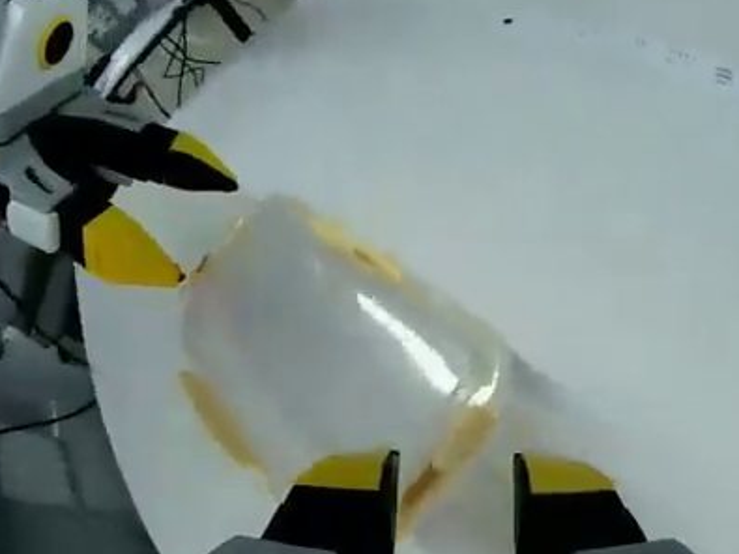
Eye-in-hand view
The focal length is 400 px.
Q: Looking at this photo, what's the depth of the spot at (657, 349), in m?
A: About 0.159 m.
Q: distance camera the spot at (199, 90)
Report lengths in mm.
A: Approximately 597 mm.
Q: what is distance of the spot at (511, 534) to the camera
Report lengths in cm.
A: The depth is 15.7 cm.
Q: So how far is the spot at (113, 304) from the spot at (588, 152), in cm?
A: Approximately 52.7 cm.
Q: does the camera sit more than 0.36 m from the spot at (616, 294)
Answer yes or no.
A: No.
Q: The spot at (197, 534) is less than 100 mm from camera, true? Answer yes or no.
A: No.
